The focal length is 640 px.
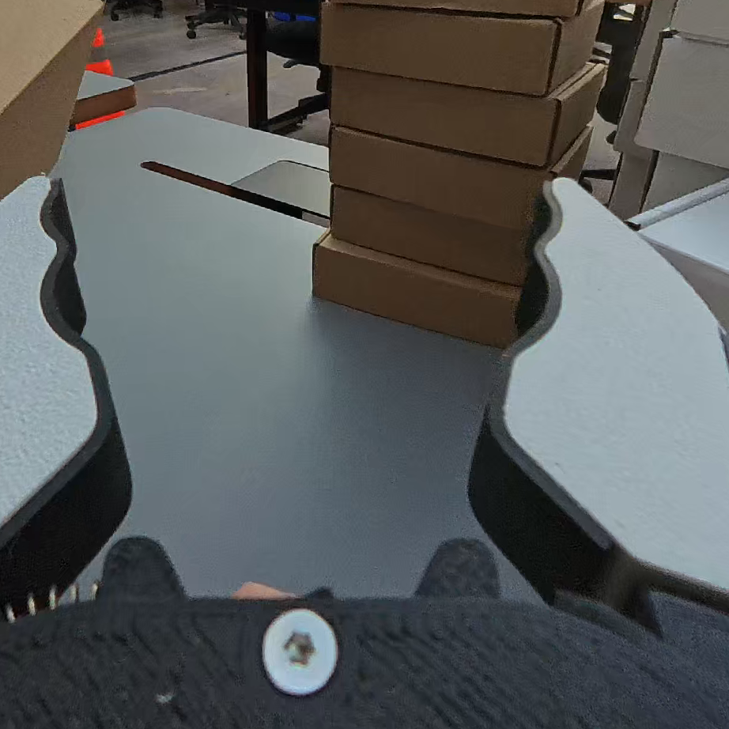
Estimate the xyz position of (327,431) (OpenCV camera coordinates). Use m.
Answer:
(-0.023, 0.032, 0.376)

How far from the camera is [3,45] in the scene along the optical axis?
18.9cm

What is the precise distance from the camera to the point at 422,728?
2.13 inches

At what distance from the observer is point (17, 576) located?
0.223ft

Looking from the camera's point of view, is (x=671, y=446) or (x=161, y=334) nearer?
(x=671, y=446)

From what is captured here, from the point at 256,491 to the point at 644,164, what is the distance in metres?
0.34

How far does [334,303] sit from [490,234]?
0.13 metres

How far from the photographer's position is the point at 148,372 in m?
0.40

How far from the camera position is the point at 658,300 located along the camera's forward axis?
0.10m

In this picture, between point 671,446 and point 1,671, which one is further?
point 671,446

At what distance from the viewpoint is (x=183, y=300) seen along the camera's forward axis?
464 mm

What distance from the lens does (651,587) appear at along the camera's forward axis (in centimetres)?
6.8

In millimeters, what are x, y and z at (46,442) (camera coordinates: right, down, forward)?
(-36, 8, 71)

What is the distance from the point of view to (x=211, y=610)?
0.190 feet

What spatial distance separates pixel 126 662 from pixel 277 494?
0.29 metres

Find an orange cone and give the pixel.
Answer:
(101, 67)

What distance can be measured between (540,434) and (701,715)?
0.091ft

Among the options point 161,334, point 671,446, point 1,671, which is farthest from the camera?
point 161,334
